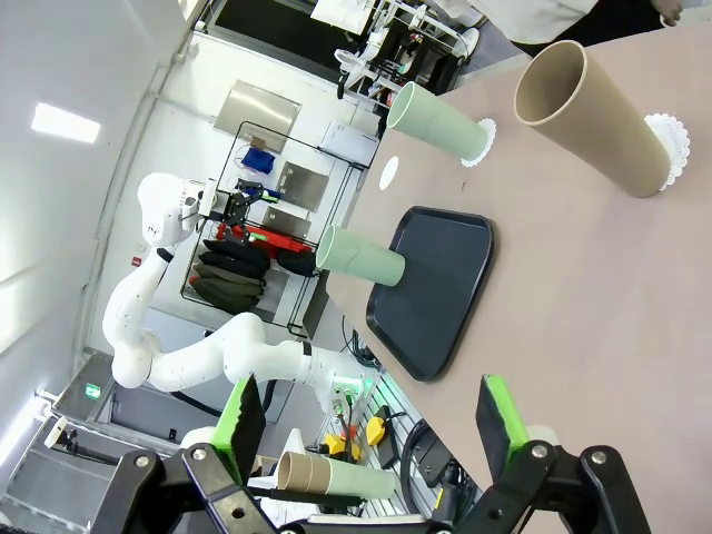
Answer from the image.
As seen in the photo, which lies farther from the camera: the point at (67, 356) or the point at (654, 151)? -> the point at (67, 356)
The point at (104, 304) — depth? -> 4.08 m
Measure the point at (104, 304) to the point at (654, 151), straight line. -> 5.01 m
